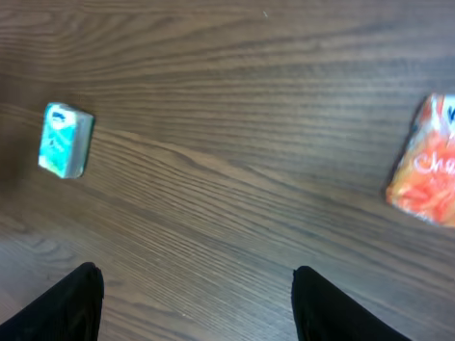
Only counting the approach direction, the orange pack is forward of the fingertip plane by 0.088 meters.
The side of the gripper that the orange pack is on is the right.
